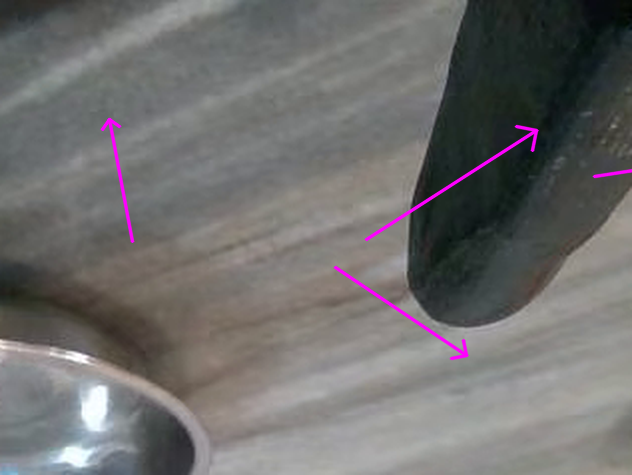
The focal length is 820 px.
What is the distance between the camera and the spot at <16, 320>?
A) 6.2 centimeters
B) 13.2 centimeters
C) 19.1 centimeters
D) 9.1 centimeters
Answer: C) 19.1 centimeters
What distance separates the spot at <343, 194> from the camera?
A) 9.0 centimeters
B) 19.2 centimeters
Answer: B) 19.2 centimeters
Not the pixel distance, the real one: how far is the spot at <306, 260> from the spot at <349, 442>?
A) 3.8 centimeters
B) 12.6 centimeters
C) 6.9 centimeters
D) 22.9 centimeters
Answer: B) 12.6 centimeters
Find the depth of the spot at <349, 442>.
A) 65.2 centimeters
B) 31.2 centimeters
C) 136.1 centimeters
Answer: B) 31.2 centimeters
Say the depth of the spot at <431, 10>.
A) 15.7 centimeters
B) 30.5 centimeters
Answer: A) 15.7 centimeters
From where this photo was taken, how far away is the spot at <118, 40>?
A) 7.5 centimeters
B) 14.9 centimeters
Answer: B) 14.9 centimeters
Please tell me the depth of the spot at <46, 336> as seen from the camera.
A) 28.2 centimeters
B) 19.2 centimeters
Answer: B) 19.2 centimeters
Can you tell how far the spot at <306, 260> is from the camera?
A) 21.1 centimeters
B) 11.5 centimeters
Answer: A) 21.1 centimeters
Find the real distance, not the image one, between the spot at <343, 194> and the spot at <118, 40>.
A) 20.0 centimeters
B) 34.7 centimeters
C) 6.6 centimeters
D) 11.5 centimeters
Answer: C) 6.6 centimeters
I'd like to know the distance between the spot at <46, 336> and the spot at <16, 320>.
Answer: 0.8 centimeters
